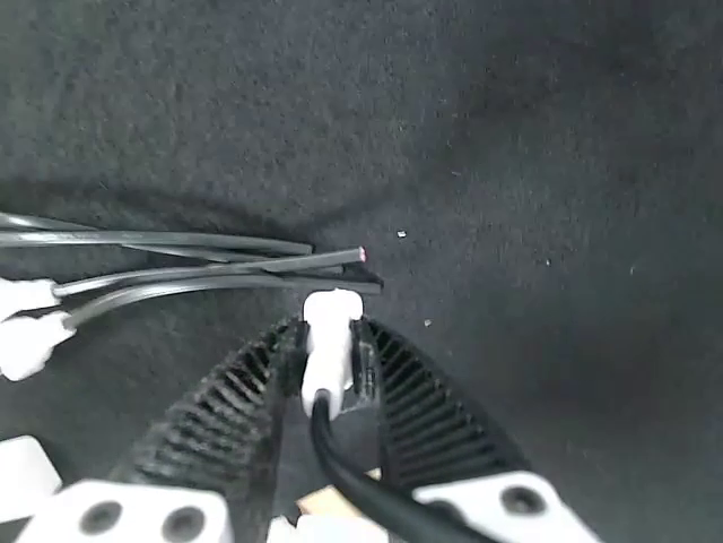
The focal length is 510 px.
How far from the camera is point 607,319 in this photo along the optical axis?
201 millimetres

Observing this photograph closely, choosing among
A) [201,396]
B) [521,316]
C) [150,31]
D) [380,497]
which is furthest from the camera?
[521,316]

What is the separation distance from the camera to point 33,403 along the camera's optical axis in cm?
22.3

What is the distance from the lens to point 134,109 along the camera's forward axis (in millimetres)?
184

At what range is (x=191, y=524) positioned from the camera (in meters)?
0.075

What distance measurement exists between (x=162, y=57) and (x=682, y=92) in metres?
0.179

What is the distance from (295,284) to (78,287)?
0.282ft

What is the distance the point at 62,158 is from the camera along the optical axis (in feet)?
0.624

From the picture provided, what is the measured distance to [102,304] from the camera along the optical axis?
0.184m

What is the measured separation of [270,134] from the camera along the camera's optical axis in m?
0.184

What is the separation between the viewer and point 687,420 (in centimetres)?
21.4

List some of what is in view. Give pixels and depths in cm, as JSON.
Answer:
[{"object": "white plug", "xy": [330, 354], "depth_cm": 12.4}]

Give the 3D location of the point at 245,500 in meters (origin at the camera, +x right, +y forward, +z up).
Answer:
(-0.017, 0.080, -0.036)

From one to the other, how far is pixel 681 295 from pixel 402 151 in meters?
0.121

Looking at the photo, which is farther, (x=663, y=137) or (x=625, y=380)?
(x=625, y=380)

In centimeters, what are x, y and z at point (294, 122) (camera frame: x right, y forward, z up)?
(-2.2, 18.3, 5.0)

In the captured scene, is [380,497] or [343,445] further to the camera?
[343,445]
